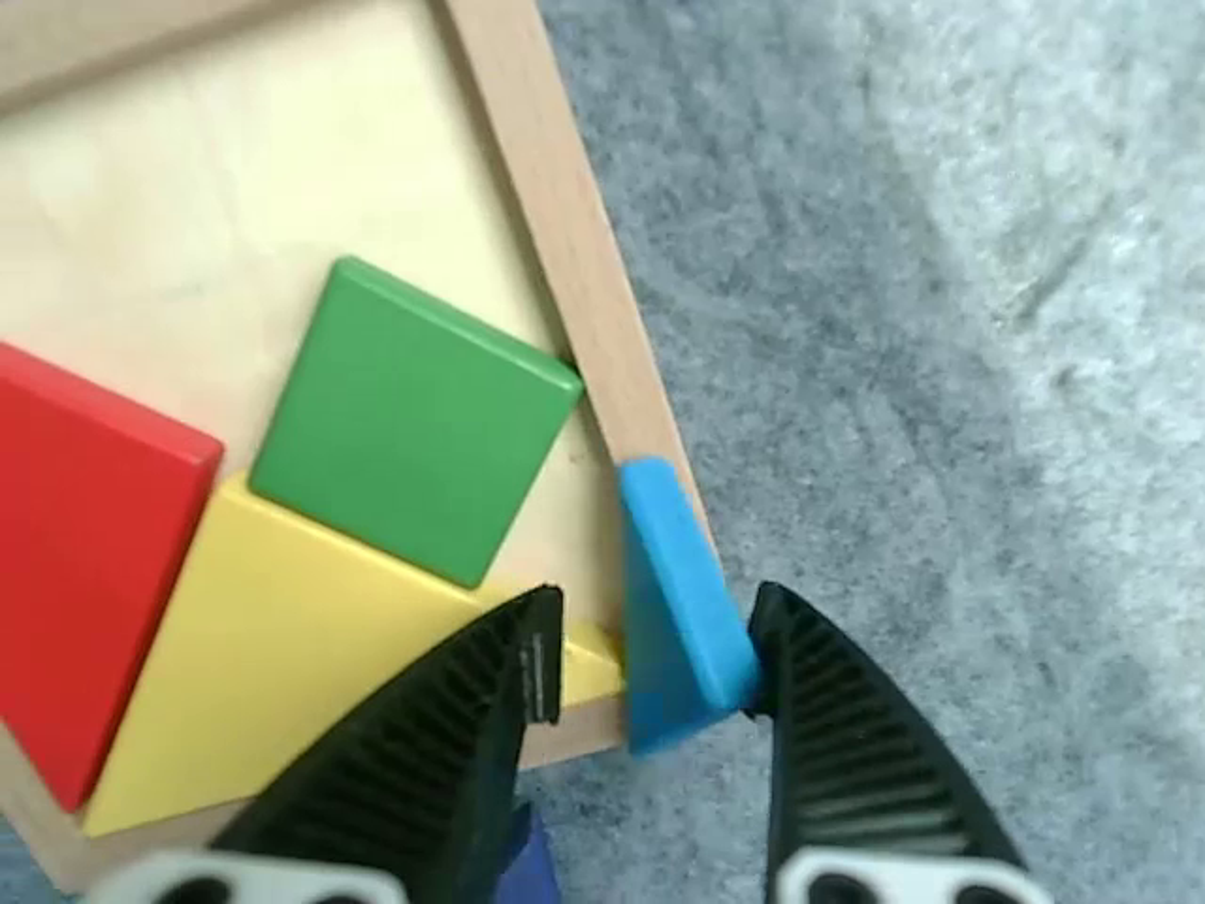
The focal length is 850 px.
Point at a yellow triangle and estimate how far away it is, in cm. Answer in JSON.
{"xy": [290, 616], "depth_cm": 12.3}
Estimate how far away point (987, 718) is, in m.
0.145
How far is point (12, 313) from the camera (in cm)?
11.5
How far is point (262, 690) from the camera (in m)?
0.126
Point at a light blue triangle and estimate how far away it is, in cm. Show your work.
Position in the image: (691, 669)
Edges: (625, 606), (732, 602)
Span in the image = sqrt((732 - 625)**2 + (606 - 602)**2) = 107 px
Real span ~ 1.5 cm
Distance = focal length * real span / span in the image = 850 * 1.5 / 107 = 11.9 cm
